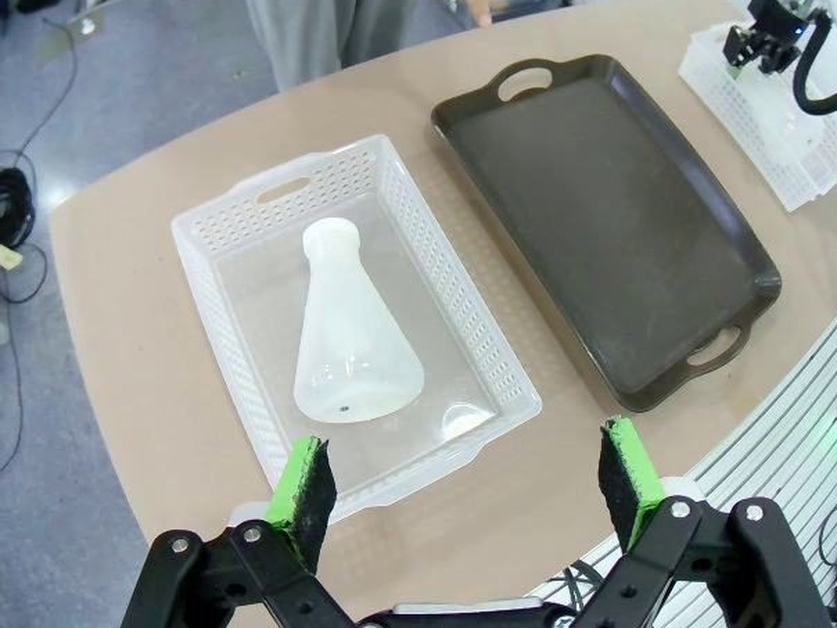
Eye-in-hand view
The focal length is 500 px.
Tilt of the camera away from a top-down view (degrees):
18 deg
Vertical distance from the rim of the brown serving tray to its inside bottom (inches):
1 inch
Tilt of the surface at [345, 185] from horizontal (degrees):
83 deg
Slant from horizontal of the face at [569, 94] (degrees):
2 deg
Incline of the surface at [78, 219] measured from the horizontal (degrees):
0 deg
